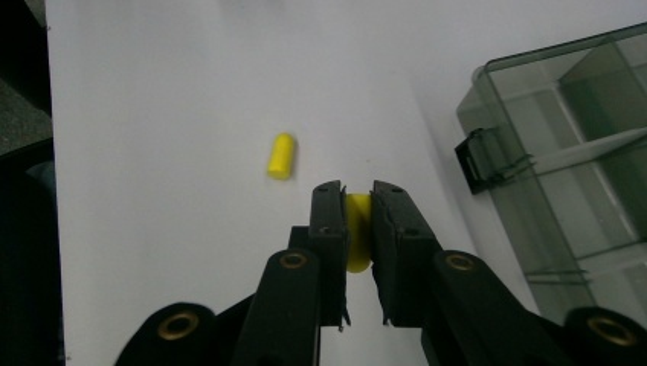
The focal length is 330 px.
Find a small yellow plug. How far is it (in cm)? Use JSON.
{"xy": [356, 232], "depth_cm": 8.8}
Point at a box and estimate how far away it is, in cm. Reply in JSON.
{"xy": [563, 176], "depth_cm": 17.7}
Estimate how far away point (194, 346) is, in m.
0.048
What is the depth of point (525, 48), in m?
0.203
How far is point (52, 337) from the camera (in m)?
0.204
